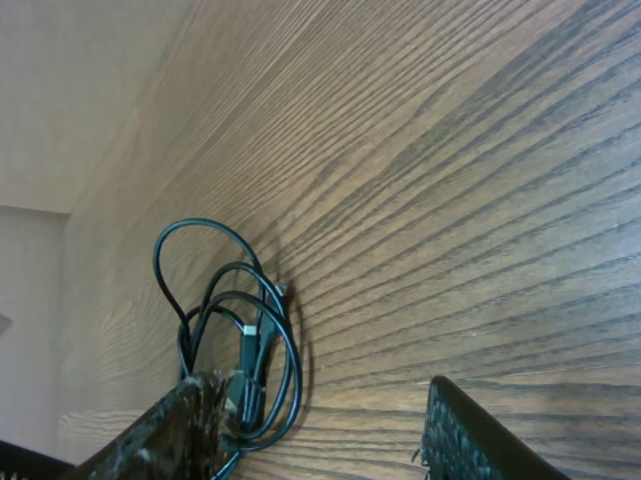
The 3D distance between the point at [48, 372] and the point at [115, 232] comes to 43.1 centimetres.
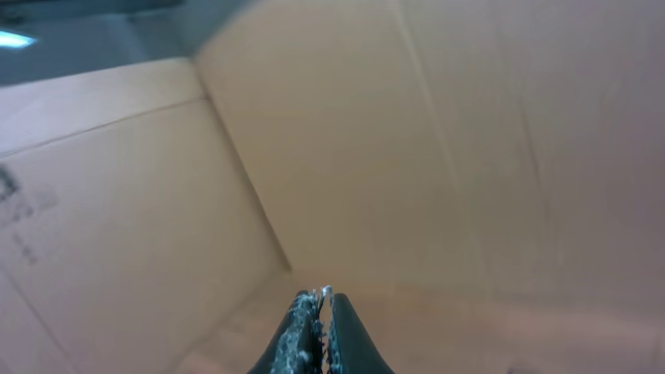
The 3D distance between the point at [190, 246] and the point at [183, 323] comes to 22.1 centimetres.
